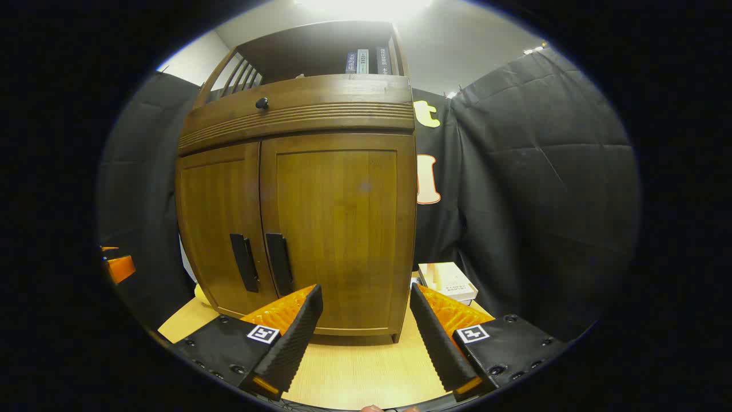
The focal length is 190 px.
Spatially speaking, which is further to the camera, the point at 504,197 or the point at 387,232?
the point at 504,197

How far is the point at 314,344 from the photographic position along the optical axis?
0.393 meters

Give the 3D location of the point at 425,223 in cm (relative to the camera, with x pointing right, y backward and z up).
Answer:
(34.9, -106.4, -8.9)

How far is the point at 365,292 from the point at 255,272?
0.233m

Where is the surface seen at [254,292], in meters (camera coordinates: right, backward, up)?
(-0.258, -0.321, -0.213)

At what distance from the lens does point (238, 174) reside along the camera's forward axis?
0.908 ft

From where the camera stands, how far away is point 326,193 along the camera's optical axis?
294mm

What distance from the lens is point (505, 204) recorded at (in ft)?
2.408

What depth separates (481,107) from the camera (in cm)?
77.0

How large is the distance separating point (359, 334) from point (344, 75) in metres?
0.663

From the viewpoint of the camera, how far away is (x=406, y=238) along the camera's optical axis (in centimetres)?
31.5

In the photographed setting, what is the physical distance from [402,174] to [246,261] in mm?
347

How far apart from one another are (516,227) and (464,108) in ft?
2.920

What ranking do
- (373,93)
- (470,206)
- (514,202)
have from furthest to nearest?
(470,206) → (514,202) → (373,93)

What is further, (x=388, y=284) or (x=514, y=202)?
(x=514, y=202)

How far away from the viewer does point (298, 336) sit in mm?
80

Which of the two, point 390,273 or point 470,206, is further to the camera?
point 470,206

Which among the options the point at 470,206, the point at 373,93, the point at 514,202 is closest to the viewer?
the point at 373,93

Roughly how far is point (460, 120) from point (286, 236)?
4.076 feet

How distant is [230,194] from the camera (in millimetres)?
282

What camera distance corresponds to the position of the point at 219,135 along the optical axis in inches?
10.11

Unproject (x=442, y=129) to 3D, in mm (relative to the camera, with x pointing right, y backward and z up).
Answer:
(495, -1030, 608)

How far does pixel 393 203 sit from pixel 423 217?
812 millimetres
